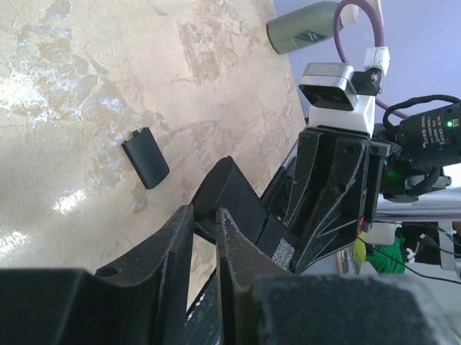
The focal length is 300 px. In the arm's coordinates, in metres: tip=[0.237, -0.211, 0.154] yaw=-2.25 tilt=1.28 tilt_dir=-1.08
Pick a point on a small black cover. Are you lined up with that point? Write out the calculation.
Small black cover: at (143, 151)
Spot straight below the gripper: (203, 212)
Offset right in the image ~ 0.072 m (as if seen from straight overhead; perspective puts the point's pixel left of the landing spot)
Offset up in the image ~ 0.073 m
Image right, in the arm's axes = (cos(yaw), sin(yaw)) = (cos(-2.25), sin(-2.25)) = (-0.628, -0.778)
Image up, in the arm's axes = (-sin(yaw), cos(yaw)) = (0.778, -0.628)
Move = offset right * image right + offset up * image up = 0.072 * (-0.628, -0.778) + 0.073 * (0.778, -0.628) = (0.012, -0.102) m
Goal = tip + move = (0.237, -0.211) + (0.012, -0.102) = (0.249, -0.313) m
Length of the move = sqrt(0.012**2 + (-0.102)**2) = 0.103 m
Lined up (within 0.02 m)? 0.103 >= 0.02, so no
